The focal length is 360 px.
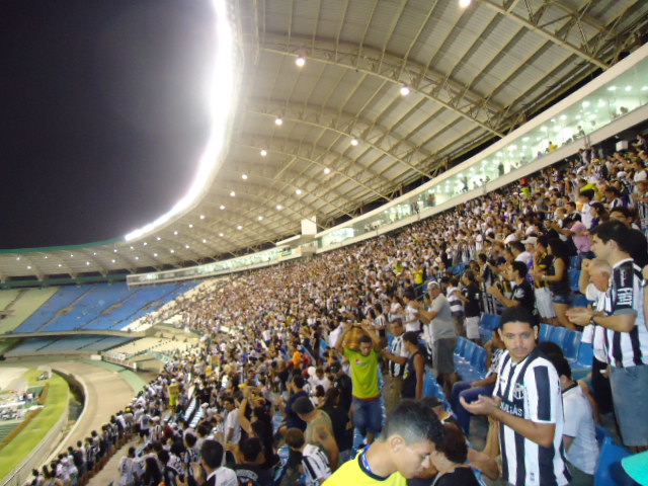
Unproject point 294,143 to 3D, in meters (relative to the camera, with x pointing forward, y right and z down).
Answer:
(25.33, -2.08, -6.95)

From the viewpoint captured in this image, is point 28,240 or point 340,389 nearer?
point 340,389

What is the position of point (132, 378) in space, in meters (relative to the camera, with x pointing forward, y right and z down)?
(27.05, -14.27, 10.05)

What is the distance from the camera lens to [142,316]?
45.7 meters

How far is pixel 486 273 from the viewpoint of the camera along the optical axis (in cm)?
684

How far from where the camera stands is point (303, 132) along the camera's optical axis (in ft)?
78.6

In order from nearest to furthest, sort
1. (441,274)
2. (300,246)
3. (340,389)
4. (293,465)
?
(293,465), (340,389), (441,274), (300,246)

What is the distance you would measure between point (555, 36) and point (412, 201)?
14675 mm

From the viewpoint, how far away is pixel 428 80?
667 inches

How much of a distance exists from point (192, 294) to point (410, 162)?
3543 centimetres

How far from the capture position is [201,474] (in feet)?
11.8

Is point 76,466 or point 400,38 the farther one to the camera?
point 400,38

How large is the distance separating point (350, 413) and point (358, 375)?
1.10 metres

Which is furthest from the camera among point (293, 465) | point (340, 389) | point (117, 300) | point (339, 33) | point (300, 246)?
point (117, 300)

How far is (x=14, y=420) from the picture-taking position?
61.1ft

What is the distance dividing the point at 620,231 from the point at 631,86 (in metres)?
14.3

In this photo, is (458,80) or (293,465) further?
(458,80)

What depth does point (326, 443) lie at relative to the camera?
299 cm

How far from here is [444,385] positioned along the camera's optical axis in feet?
15.5

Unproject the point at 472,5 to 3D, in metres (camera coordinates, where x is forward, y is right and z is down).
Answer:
(13.35, 5.45, -8.72)

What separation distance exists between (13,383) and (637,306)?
115 ft

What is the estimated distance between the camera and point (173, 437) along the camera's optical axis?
8.48 m

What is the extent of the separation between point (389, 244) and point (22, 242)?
219 feet
